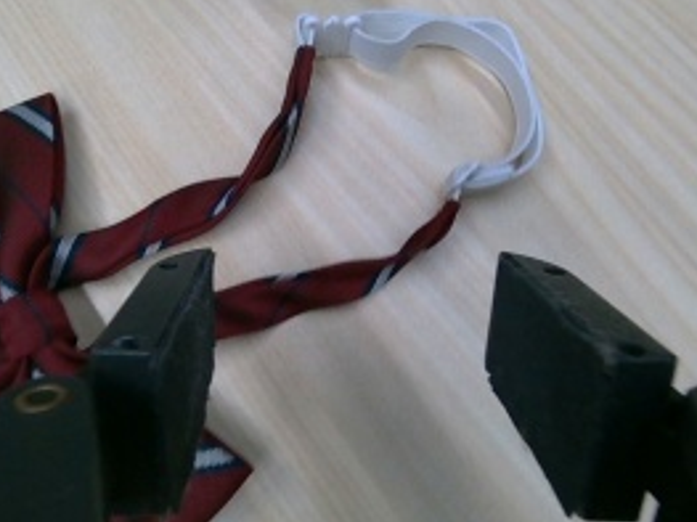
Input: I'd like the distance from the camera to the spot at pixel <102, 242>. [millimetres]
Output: 152 mm
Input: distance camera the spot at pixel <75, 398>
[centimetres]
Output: 6.4 cm
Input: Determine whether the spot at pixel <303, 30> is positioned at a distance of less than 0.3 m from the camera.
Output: yes
